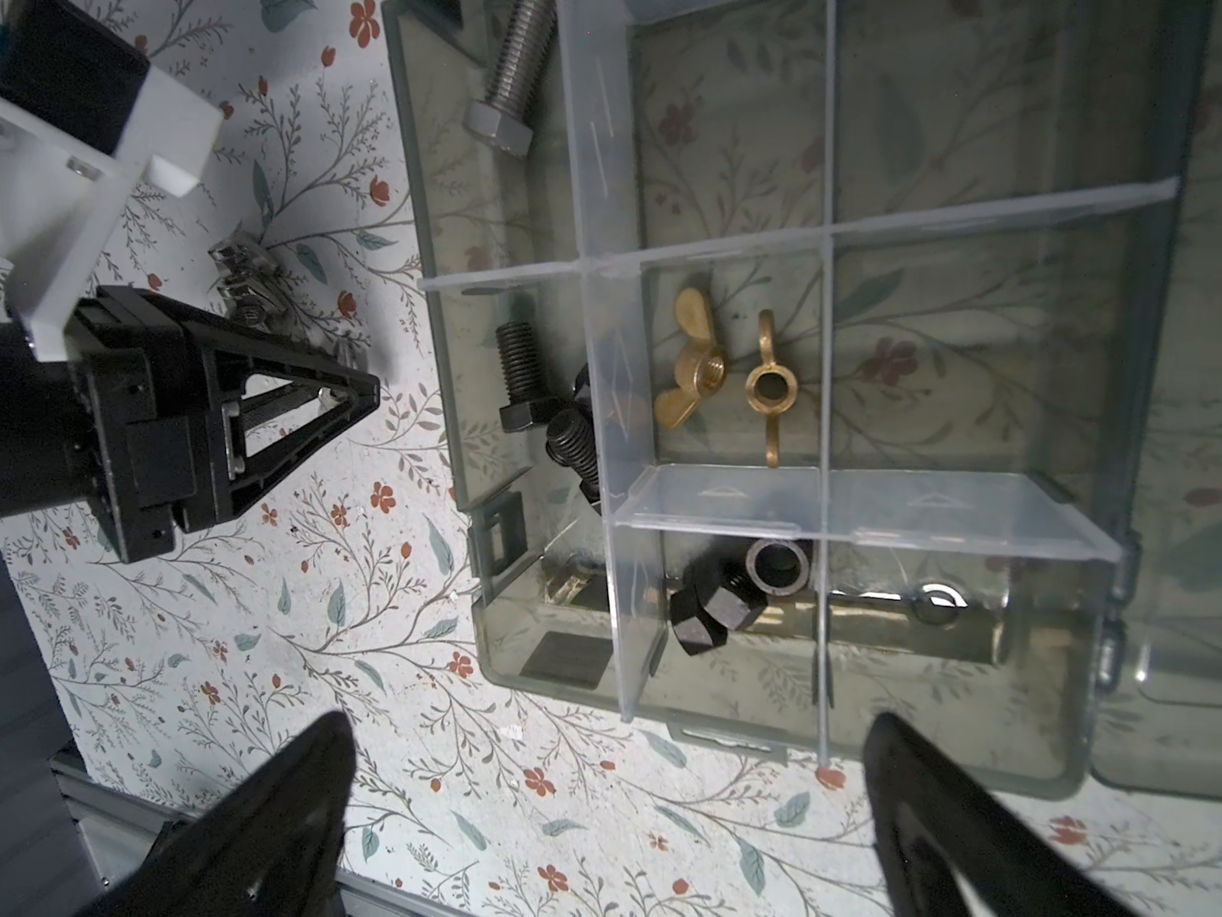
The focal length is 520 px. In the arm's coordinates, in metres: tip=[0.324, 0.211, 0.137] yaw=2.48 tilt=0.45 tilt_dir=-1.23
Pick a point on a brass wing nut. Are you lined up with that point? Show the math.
Brass wing nut: at (700, 371)
Where the gripper would land: (723, 508)
Offset right in the image ~ -0.007 m
Offset up in the image ~ 0.053 m
Image right, in the arm's axes = (cos(yaw), sin(yaw)) = (cos(2.48), sin(2.48)) = (-0.789, 0.614)
Image up, in the arm's axes = (-sin(yaw), cos(yaw)) = (-0.614, -0.789)
Move = offset right * image right + offset up * image up = -0.007 * (-0.789, 0.614) + 0.053 * (-0.614, -0.789) = (-0.027, -0.046) m
New position = tip + move = (0.324, 0.211) + (-0.027, -0.046) = (0.297, 0.165) m
Length of the move = sqrt((-0.027)**2 + (-0.046)**2) = 0.053 m
Lined up (within 0.02 m)? 0.053 >= 0.02, so no
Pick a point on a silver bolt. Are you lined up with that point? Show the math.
Silver bolt: at (496, 116)
Where the gripper would land: (723, 508)
Offset right in the image ~ -0.078 m
Offset up in the image ~ 0.133 m
Image right, in the arm's axes = (cos(yaw), sin(yaw)) = (cos(2.48), sin(2.48)) = (-0.789, 0.614)
Image up, in the arm's axes = (-sin(yaw), cos(yaw)) = (-0.614, -0.789)
Move = offset right * image right + offset up * image up = -0.078 * (-0.789, 0.614) + 0.133 * (-0.614, -0.789) = (-0.020, -0.153) m
New position = tip + move = (0.324, 0.211) + (-0.020, -0.153) = (0.304, 0.058) m
Length of the move = sqrt((-0.020)**2 + (-0.153)**2) = 0.154 m
Lined up (within 0.02 m)? 0.154 >= 0.02, so no
